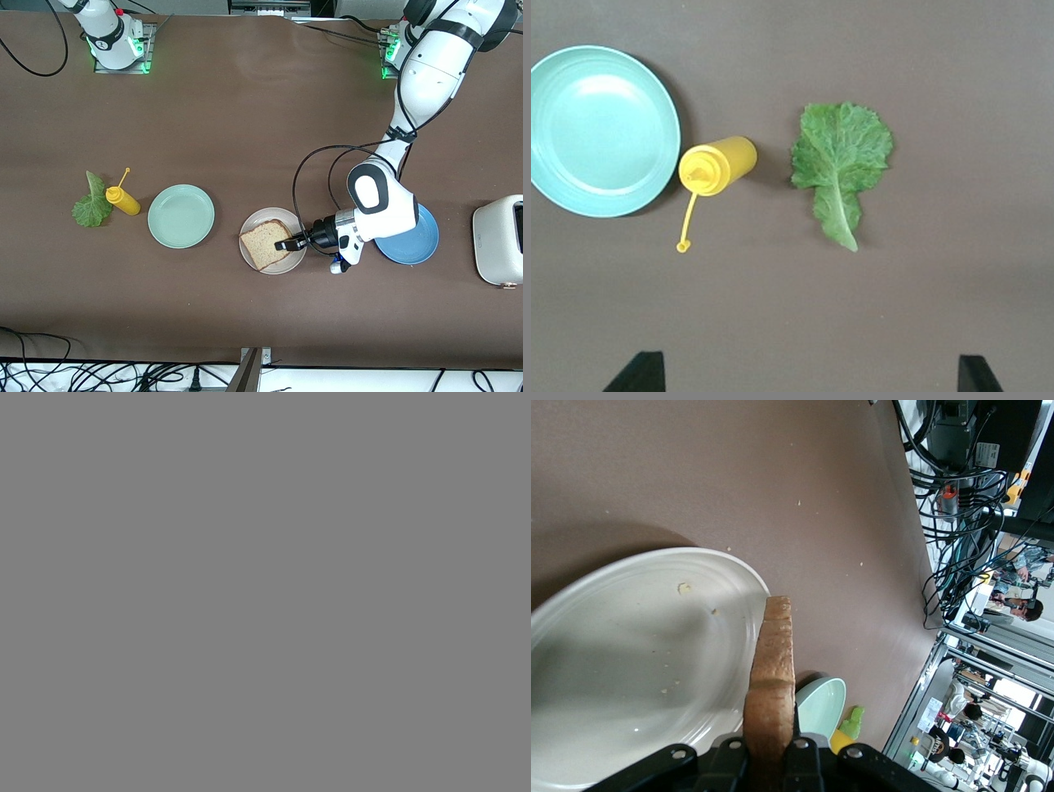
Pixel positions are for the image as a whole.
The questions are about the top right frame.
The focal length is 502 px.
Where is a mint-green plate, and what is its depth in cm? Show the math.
Position in the image: (594, 133)
Opposite edges: (532, 67), (658, 193)
Apparent size = √((658 - 532)² + (193 - 67)²) = 178 px
True size ≈ 19.9 cm
Distance from the camera = focal length × true size / apparent size = 502 × 19.9 / 178 = 56.1 cm
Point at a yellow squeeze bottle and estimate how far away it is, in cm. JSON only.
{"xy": [719, 165], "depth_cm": 45.4}
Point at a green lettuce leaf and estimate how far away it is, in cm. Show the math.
Position in the image: (838, 151)
Opposite edges: (815, 218), (857, 104)
Apparent size = √((857 - 815)² + (218 - 104)²) = 121 px
True size ≈ 14.2 cm
Distance from the camera = focal length × true size / apparent size = 502 × 14.2 / 121 = 58.9 cm
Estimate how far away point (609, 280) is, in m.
0.634
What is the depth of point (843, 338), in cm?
64.0
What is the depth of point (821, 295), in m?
0.630
